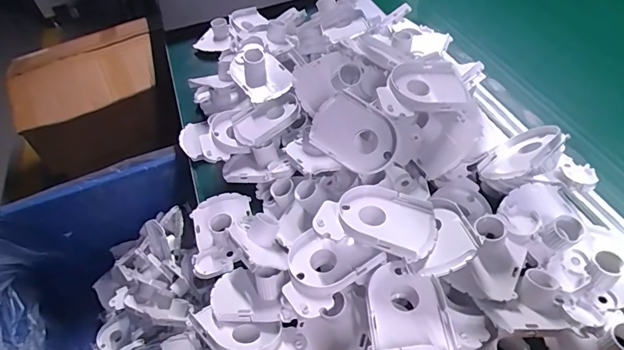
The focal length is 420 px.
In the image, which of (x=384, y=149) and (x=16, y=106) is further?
(x=16, y=106)

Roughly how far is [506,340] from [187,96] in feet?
1.833

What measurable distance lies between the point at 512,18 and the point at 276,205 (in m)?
1.215

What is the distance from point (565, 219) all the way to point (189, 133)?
1.484ft

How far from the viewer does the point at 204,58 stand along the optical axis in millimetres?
713

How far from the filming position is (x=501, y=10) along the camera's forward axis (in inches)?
51.85

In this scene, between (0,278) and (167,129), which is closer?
(0,278)

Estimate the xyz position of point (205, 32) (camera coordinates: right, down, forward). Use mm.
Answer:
(-185, -247, 725)

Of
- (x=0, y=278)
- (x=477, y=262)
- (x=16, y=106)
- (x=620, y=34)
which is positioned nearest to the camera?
(x=477, y=262)

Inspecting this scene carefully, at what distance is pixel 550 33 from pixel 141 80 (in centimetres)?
124.3

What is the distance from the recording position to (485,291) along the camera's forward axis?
353 millimetres

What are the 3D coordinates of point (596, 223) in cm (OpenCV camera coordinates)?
(28.7, 4.9, 42.2)

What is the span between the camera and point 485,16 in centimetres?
136.6

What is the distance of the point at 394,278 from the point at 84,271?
67.3 centimetres

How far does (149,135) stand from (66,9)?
110.9 cm

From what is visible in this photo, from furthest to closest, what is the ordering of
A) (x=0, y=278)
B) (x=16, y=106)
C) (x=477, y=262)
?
(x=16, y=106) > (x=0, y=278) > (x=477, y=262)

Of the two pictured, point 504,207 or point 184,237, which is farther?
point 184,237

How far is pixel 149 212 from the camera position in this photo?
82.3 centimetres

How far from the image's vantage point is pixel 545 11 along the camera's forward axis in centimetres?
126.7

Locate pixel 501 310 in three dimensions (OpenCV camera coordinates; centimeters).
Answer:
(15.7, 11.2, 34.5)

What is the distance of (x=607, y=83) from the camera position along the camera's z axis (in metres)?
1.272

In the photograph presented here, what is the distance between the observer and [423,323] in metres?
0.341

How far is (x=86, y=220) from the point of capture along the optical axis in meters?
0.782
